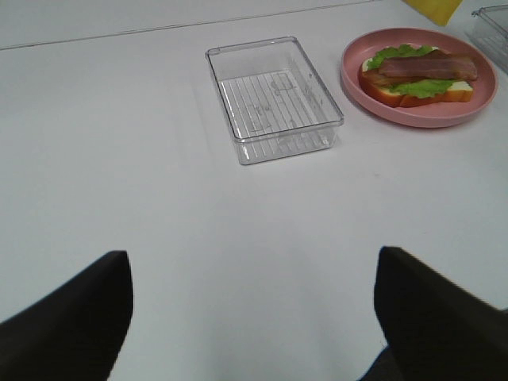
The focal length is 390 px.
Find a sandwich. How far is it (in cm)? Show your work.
Location: (405, 75)
Edges: (358, 75), (477, 75)
Apparent span = 477 − 358 = 119 px
Real span ≈ 15.9 cm
Distance from the camera = focal length × real span / apparent span = 390 × 15.9 / 119 = 52.1 cm
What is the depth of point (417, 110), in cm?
52.9
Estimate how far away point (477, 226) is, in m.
0.418
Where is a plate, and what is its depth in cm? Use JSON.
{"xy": [434, 115], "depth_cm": 52.3}
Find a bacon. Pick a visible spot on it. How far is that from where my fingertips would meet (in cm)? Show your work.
Where the fingertips would meet: at (252, 275), depth ≈ 12.1 cm
Bacon: at (438, 65), depth ≈ 54.1 cm
Forward = object depth − fingertip depth = 54.1 − 12.1 = 42.0 cm
Right of the fingertips ≈ 25.5 cm
Down from the fingertips ≈ -17.9 cm
Distance = √(forward² + right² + down²) = √(42.0² + 25.5² + (-17.9)²) = 52.3 cm
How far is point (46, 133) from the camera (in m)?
0.511
